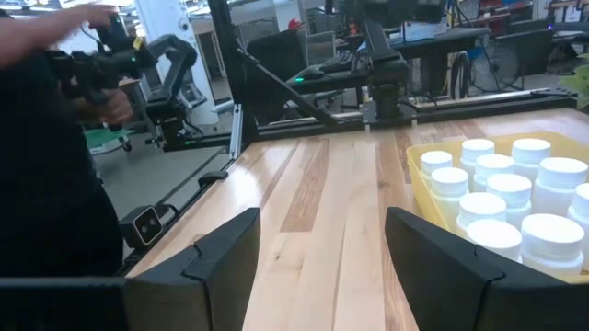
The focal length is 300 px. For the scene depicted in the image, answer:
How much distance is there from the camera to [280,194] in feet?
1.664

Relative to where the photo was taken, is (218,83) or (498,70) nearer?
(498,70)

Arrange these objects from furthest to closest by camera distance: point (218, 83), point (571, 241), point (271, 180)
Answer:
point (218, 83)
point (271, 180)
point (571, 241)

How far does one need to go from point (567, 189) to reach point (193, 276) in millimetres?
361

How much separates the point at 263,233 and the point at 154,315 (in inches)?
14.93

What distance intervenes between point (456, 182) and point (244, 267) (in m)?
0.285

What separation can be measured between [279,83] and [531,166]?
537 millimetres

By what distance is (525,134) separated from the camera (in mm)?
385

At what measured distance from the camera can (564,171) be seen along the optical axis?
0.931 feet

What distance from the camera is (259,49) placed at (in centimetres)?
181.5

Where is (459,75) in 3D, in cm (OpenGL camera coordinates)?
(82.8, 46.4, -150.5)

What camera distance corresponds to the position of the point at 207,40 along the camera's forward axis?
159.77 inches

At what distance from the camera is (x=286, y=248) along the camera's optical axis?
37.2 cm

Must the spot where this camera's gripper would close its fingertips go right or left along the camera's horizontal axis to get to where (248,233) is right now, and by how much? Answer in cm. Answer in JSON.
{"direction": "left", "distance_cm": 2.4}

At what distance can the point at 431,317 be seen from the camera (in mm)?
78

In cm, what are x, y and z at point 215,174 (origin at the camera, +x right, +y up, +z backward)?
(-17.0, -1.5, -63.5)

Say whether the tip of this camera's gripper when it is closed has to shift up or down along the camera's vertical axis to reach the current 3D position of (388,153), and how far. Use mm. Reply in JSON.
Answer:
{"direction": "up", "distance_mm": 46}

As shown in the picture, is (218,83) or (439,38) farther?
(218,83)

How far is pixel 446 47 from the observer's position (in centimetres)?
110.9

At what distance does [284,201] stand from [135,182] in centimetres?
271.3

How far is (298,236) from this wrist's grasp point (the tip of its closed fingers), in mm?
289

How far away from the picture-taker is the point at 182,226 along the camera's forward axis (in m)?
0.471

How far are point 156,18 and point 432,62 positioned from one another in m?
3.428

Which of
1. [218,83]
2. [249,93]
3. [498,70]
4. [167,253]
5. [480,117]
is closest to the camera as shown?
[167,253]

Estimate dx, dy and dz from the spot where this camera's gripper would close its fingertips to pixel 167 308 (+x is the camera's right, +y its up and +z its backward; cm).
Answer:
(-3.0, -0.3, 6.5)

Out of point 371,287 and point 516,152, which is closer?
point 371,287

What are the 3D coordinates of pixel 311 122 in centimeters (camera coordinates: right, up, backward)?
(4.1, 11.9, -79.9)
